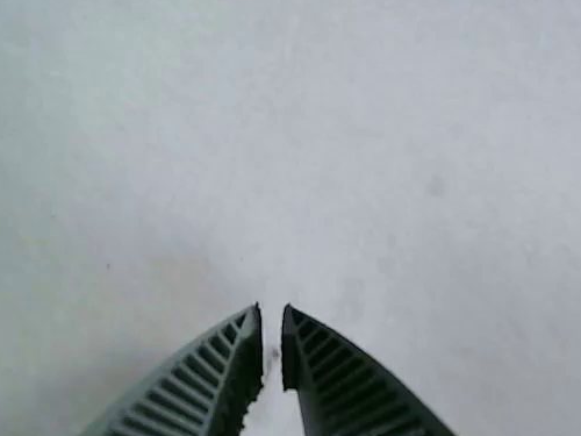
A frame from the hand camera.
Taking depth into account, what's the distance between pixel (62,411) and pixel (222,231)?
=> 2.9 inches
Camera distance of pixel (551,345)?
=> 7.3 inches
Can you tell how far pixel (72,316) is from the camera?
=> 6.6 inches
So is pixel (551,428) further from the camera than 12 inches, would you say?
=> no
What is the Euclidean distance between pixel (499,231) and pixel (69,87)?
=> 6.6 inches
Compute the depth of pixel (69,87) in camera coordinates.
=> 7.6 inches
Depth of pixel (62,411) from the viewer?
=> 6.2 inches
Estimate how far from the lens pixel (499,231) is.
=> 7.8 inches
